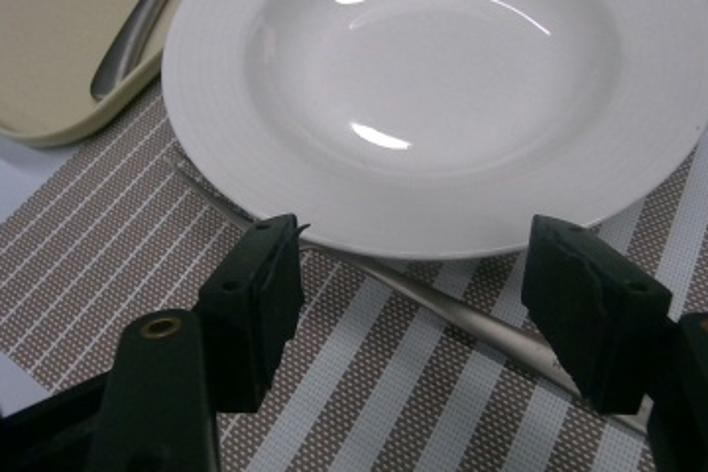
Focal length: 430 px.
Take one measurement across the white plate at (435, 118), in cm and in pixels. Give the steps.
Actual size: about 18.0 cm
Edges: (174, 129), (703, 129)
Apparent size = 703 - 174 = 529 px
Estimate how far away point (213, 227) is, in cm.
17.6
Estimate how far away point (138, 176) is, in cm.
19.0
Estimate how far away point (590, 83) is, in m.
0.172
